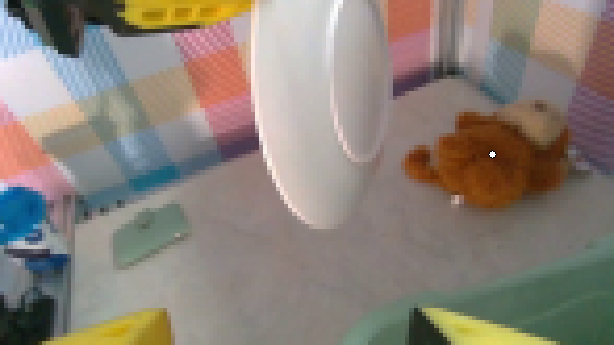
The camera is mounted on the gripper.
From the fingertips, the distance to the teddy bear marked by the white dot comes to 44.3 centimeters.
